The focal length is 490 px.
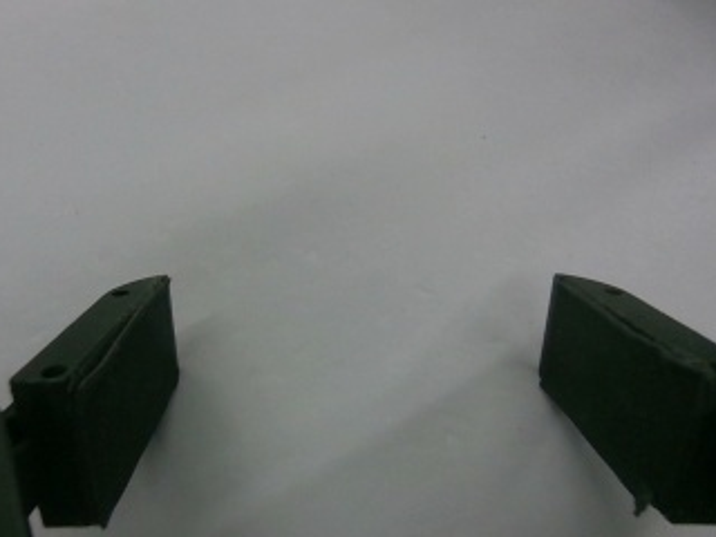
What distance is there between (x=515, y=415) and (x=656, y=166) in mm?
90

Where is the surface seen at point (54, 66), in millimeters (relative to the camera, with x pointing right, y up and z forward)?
(-96, 64, 145)

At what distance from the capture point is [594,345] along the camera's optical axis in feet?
0.27

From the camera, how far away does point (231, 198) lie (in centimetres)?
12.6

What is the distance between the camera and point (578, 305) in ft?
0.28

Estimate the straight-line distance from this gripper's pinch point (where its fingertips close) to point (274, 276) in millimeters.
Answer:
23

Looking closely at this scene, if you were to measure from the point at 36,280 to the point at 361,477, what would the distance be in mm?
87

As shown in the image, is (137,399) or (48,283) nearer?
(137,399)

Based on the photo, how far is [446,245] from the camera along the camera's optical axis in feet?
0.41

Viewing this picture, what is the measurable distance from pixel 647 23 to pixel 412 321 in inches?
6.02

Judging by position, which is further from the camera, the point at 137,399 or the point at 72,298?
the point at 72,298

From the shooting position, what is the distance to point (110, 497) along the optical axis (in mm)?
61

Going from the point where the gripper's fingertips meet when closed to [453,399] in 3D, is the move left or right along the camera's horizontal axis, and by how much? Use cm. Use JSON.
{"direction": "right", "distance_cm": 1.9}

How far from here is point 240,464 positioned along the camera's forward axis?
0.310 feet

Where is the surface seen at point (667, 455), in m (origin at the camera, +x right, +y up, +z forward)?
(0.042, -0.025, 0.068)

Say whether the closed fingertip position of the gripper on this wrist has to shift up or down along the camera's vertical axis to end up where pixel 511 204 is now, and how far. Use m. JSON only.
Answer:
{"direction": "up", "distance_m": 0.024}

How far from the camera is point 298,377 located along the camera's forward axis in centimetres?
10.5

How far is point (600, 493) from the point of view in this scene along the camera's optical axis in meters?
0.10

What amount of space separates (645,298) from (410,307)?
2.30 inches

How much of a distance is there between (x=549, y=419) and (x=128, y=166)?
12.1 centimetres

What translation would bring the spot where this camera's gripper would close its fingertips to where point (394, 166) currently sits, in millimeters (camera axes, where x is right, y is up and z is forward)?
(8, 35, 24)

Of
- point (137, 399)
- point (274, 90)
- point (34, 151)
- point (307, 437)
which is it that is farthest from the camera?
point (274, 90)

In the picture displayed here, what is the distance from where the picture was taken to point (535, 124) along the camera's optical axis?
15.1cm

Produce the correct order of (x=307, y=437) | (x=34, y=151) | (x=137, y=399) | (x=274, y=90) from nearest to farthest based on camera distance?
(x=137, y=399) < (x=307, y=437) < (x=34, y=151) < (x=274, y=90)

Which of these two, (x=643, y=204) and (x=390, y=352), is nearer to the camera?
(x=390, y=352)

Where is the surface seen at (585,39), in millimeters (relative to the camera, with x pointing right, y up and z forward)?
(79, 80, 174)

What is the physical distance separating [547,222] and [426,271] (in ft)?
0.12
